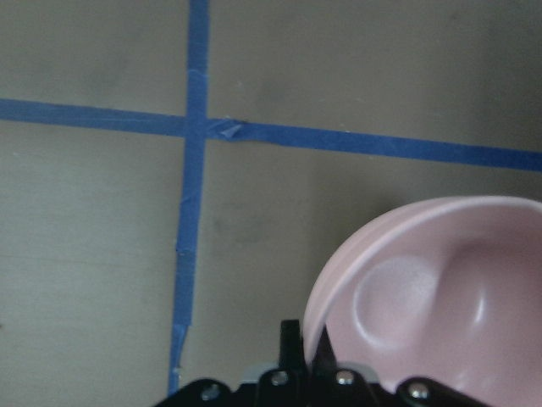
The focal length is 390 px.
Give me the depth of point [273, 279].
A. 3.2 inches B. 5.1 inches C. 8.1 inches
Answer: C
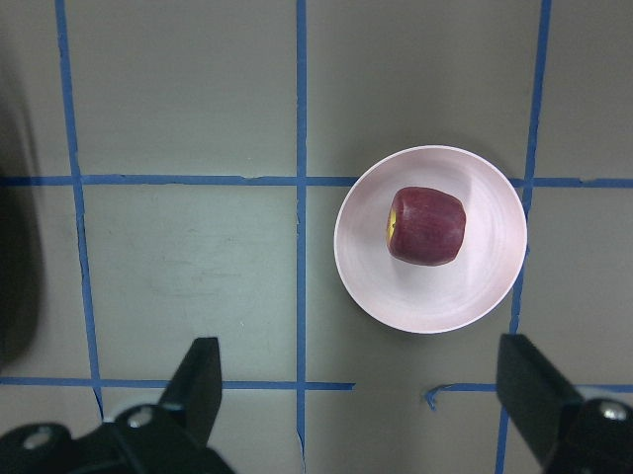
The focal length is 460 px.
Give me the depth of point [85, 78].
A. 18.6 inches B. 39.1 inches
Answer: A
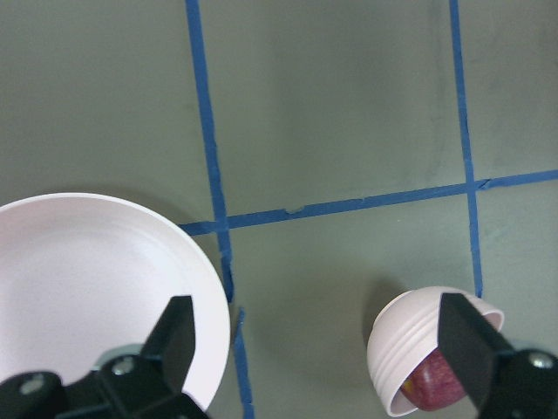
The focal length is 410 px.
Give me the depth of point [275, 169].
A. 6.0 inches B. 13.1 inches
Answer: B
